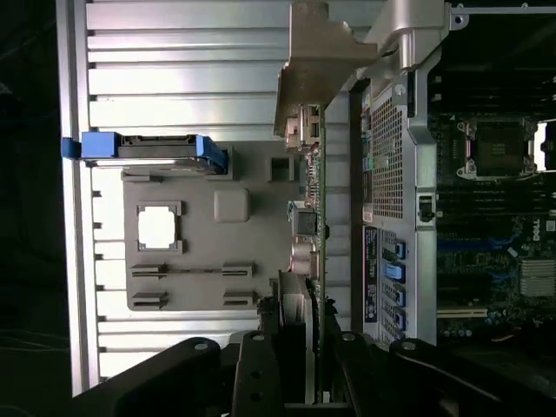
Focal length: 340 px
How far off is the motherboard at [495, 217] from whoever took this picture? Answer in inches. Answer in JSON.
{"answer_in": 16.2}
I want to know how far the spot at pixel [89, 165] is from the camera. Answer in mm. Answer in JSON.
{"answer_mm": 287}
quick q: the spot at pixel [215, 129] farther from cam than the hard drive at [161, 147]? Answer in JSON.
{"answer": true}
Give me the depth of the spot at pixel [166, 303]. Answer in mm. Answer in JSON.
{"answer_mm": 423}
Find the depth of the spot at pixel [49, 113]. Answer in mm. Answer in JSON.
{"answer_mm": 1254}
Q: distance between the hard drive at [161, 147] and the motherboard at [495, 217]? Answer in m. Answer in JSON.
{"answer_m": 0.389}
